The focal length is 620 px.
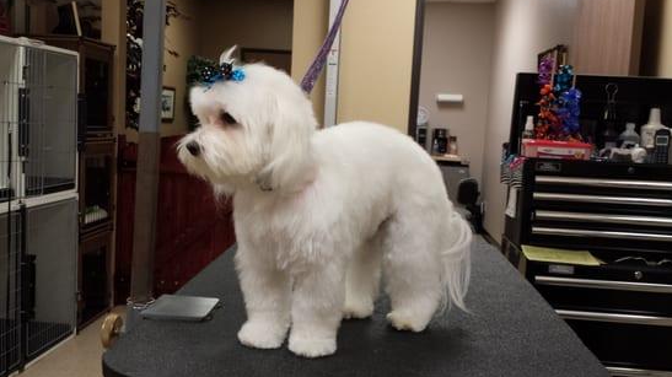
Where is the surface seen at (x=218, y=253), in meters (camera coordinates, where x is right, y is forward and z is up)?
(-0.79, 4.14, -0.43)

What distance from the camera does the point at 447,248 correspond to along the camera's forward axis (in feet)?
5.06

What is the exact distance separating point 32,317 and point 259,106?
259cm

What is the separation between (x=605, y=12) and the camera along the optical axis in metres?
3.58

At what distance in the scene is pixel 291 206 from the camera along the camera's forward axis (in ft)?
3.82

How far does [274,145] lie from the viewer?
1100 millimetres

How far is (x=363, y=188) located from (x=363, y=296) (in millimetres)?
375

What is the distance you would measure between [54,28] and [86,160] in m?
0.89

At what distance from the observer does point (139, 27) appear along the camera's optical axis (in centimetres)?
418

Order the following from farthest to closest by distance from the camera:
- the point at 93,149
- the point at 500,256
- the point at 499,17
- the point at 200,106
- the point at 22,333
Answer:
the point at 499,17, the point at 93,149, the point at 22,333, the point at 500,256, the point at 200,106

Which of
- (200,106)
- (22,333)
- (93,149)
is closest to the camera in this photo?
(200,106)

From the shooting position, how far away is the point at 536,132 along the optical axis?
2.86 metres

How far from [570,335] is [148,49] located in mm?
1134

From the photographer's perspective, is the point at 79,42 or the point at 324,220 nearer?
the point at 324,220

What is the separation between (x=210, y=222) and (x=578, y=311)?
2.42 meters

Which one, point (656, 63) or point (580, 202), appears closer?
point (580, 202)

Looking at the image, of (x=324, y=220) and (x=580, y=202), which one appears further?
(x=580, y=202)

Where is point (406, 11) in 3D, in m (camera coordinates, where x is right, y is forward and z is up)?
(0.39, 3.52, 1.00)

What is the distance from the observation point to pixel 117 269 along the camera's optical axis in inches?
160

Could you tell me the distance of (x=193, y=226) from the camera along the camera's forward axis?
4.13m

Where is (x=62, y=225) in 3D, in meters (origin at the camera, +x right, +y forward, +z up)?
(-1.49, 3.37, -0.20)

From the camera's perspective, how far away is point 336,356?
4.16 feet

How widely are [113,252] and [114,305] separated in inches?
14.8
